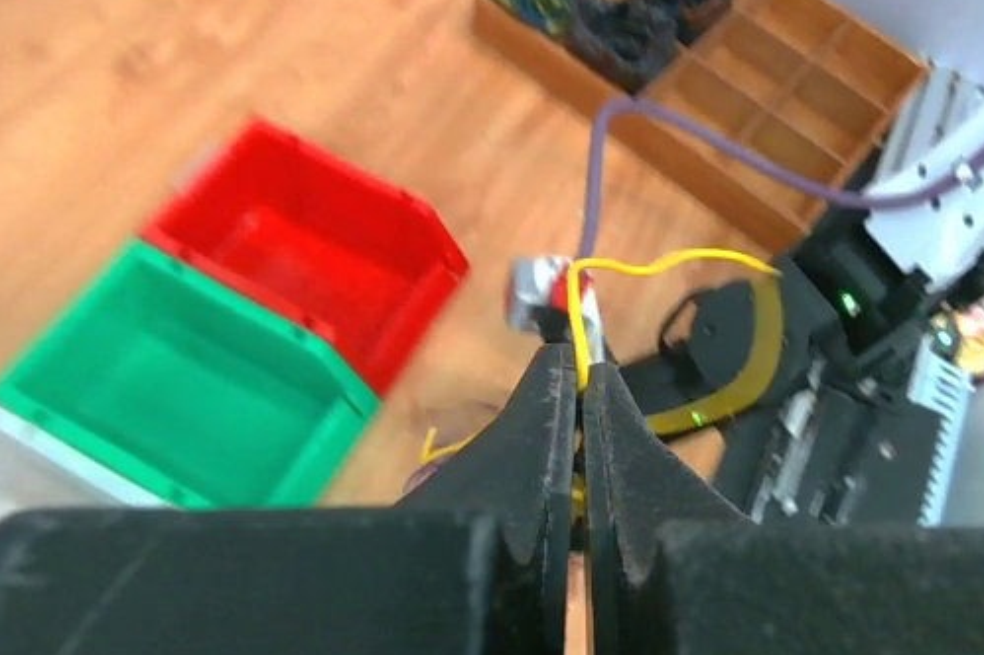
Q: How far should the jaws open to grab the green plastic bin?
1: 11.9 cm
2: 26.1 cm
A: 1
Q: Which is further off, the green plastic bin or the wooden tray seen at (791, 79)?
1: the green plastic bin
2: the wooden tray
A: 2
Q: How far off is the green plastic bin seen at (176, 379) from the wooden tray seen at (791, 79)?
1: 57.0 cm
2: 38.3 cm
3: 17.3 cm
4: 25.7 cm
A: 1
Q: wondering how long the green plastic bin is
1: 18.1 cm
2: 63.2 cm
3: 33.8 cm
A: 1
